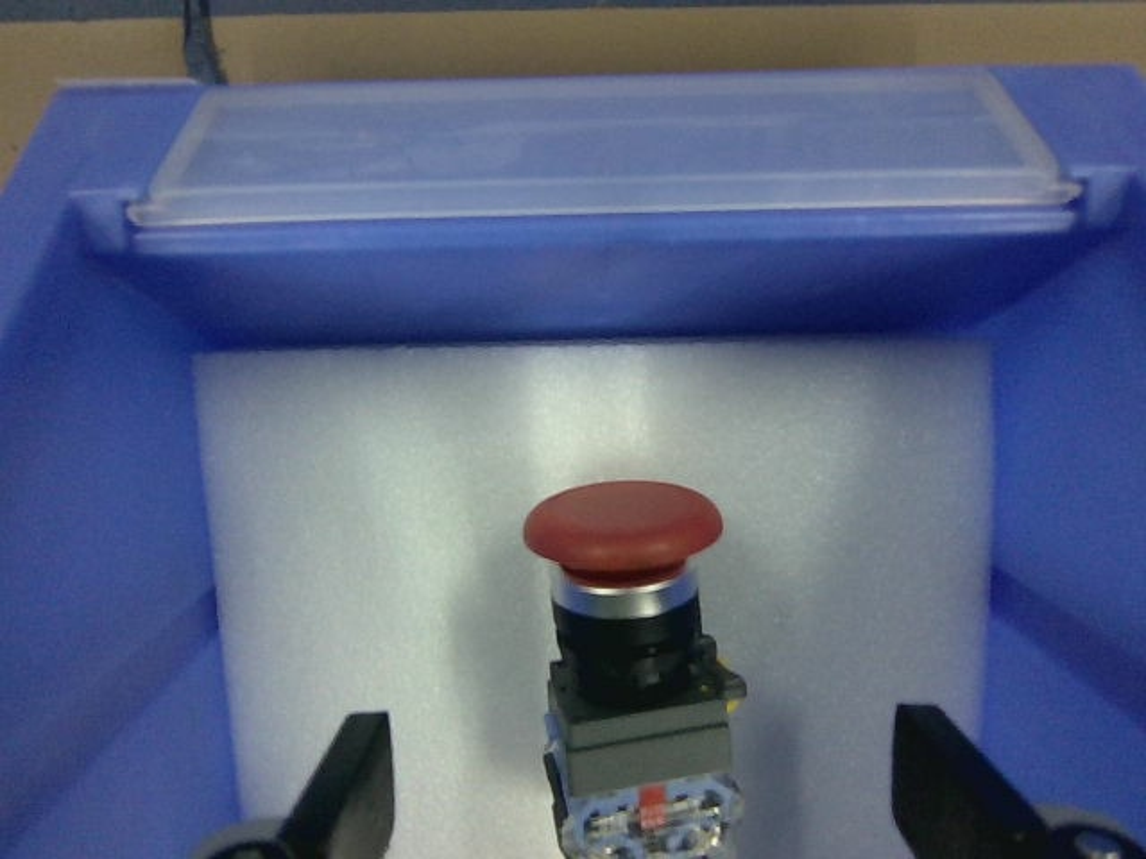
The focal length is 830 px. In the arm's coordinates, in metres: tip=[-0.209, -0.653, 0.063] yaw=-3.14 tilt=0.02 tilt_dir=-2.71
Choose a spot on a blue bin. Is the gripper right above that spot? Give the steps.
Blue bin: pixel (88, 593)
Spot straight below the gripper: (637, 729)
Gap right in the picture: about -0.091 m
Gap up in the picture: about 0.035 m
Picture right, in the arm's axes = (cos(yaw), sin(yaw)) = (cos(-3.14), sin(-3.14)) = (-1.000, -0.002)
Picture up, in the arm's axes = (-sin(yaw), cos(yaw)) = (0.002, -1.000)
Move = gap right * picture right + gap up * picture up = -0.091 * (-1.000, -0.002) + 0.035 * (0.002, -1.000) = (0.091, -0.035) m
New position = tip + move = (-0.209, -0.653) + (0.091, -0.035) = (-0.118, -0.688) m
Distance to move = sqrt(0.091^2 + (-0.035)^2) = 0.097 m
Lined up (within 0.02 m)? 0.097 >= 0.02, so no
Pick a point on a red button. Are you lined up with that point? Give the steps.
Red button: pixel (624, 593)
Spot straight below the gripper: (637, 729)
Gap right in the picture: about -0.002 m
Gap up in the picture: about 0.027 m
Picture right, in the arm's axes = (cos(yaw), sin(yaw)) = (cos(-3.14), sin(-3.14)) = (-1.000, -0.002)
Picture up, in the arm's axes = (-sin(yaw), cos(yaw)) = (0.002, -1.000)
Move = gap right * picture right + gap up * picture up = -0.002 * (-1.000, -0.002) + 0.027 * (0.002, -1.000) = (0.002, -0.027) m
New position = tip + move = (-0.209, -0.653) + (0.002, -0.027) = (-0.207, -0.680) m
Distance to move = sqrt(0.002^2 + (-0.027)^2) = 0.027 m
Lined up (within 0.02 m)? 0.027 >= 0.02, so no
